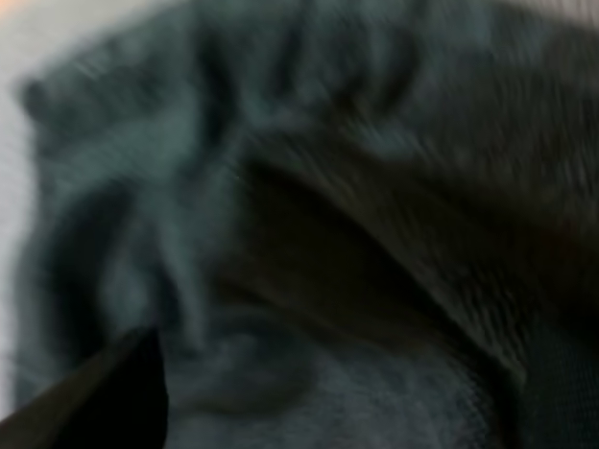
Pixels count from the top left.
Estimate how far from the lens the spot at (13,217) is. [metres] 0.255 m
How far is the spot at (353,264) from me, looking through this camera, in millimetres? 145 mm
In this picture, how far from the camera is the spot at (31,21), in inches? 10.5 in
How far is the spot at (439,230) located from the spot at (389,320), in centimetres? 2.4 cm
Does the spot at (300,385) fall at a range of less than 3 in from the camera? No
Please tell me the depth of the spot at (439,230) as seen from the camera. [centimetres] 13.5 cm
